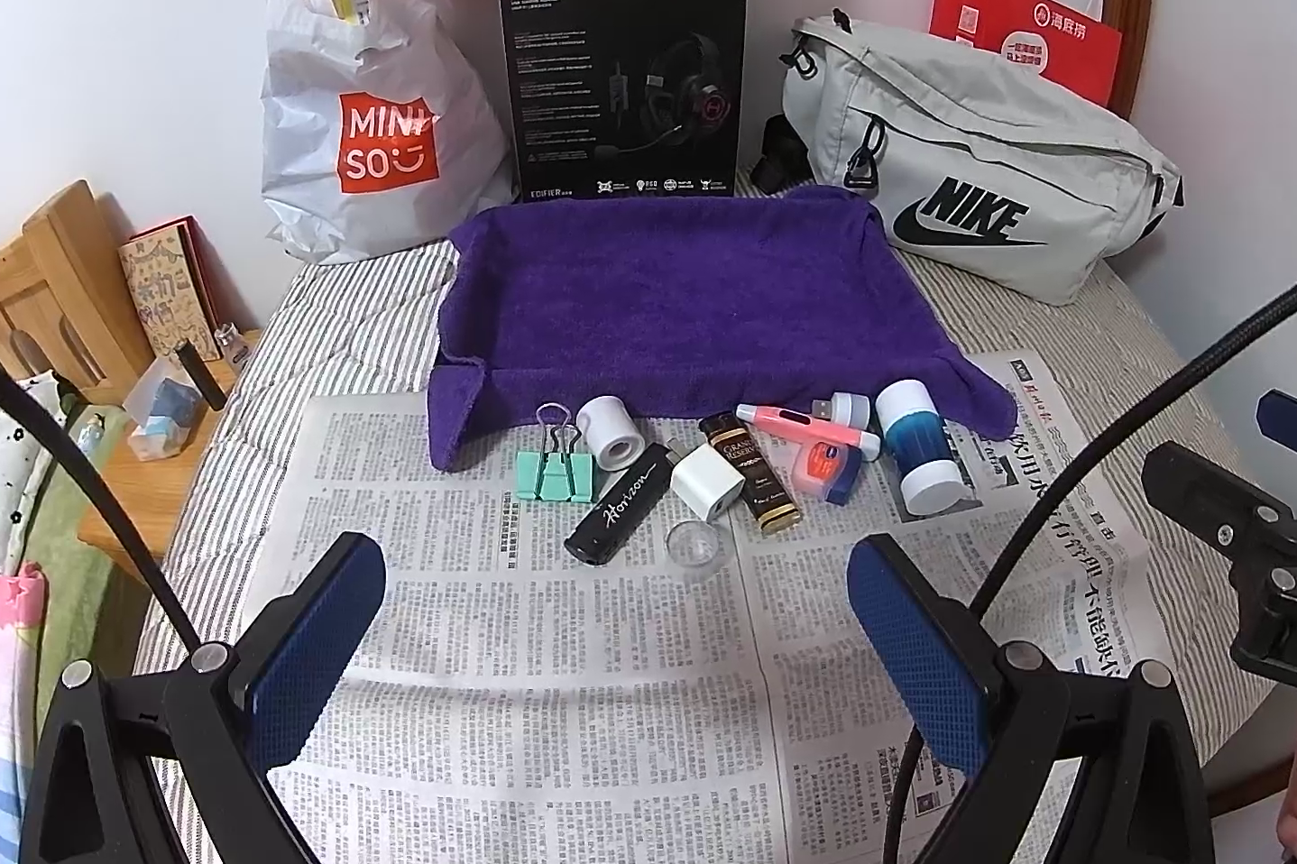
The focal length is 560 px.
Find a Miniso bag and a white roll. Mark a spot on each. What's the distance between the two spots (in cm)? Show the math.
Miniso bag: pixel (366, 114), depth ≈ 37.7 cm
White roll: pixel (611, 432), depth ≈ 29.6 cm
Offset across the image ≈ 31.3 cm
Depth offset = 37.7 − 29.6 = 8.1 cm
Total distance = √(offset across the image² + depth offset²) = √(31.3² + 8.1²) = 32.3 cm
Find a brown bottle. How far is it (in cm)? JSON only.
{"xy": [754, 475], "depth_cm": 29.1}
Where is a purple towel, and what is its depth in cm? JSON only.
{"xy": [682, 304], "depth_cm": 40.5}
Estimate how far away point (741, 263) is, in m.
0.439
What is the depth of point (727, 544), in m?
0.274
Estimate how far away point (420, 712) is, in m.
0.210
